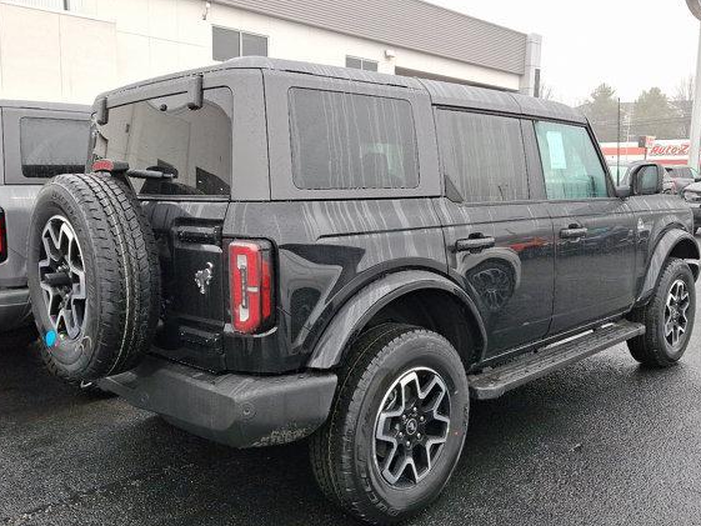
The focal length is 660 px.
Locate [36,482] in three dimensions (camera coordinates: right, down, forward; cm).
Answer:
(-160, 112, 332)

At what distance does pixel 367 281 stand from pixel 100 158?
1.67 meters

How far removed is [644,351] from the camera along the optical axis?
5.07m

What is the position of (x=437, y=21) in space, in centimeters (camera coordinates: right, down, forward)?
(313, -863, 2376)

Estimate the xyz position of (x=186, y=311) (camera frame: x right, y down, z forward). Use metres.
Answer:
(-0.69, 0.20, 2.75)

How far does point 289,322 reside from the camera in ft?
8.39

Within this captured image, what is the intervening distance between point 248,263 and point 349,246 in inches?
17.7

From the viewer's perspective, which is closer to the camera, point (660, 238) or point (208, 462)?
point (208, 462)

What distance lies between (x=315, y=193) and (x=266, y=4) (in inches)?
653

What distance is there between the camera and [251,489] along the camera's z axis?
3247 millimetres

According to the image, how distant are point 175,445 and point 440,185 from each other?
6.92ft

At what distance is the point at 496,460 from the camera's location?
357 cm

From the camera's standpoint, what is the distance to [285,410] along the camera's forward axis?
252 centimetres

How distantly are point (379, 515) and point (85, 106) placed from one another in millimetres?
4219

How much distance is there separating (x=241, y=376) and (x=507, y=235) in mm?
1648

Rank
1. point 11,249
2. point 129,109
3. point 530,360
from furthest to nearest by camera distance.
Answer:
point 11,249, point 530,360, point 129,109

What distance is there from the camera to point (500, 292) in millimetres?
3439

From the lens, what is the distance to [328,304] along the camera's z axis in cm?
265

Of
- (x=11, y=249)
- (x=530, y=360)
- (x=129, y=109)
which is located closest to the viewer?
(x=129, y=109)

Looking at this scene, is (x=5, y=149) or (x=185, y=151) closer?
(x=185, y=151)

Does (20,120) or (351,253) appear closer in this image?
(351,253)

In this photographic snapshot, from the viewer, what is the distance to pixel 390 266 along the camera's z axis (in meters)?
2.86

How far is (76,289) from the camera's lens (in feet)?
9.06
